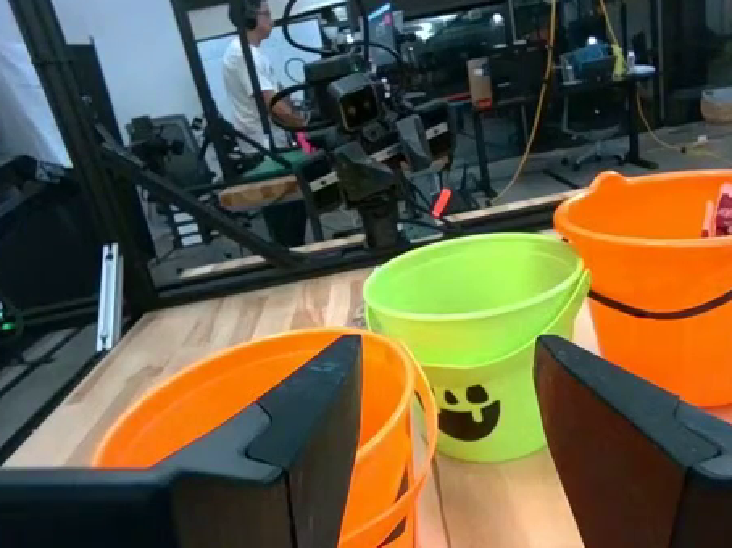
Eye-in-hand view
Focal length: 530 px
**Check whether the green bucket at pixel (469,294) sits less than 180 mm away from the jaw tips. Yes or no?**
no

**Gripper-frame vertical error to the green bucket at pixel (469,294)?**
107 mm down

